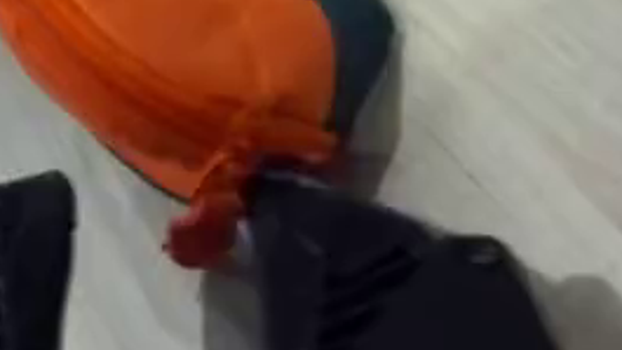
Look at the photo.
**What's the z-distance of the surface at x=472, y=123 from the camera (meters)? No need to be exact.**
Its depth is about 0.22 m.

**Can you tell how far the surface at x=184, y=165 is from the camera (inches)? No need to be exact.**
The surface at x=184, y=165 sits about 8 in away.

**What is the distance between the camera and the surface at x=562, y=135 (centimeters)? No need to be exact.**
21 cm or so.

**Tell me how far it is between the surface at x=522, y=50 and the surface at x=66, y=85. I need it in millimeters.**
I'd say 109 mm.

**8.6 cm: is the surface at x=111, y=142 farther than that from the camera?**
yes

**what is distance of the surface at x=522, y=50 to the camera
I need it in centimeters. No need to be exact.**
Roughly 22 cm from the viewpoint.

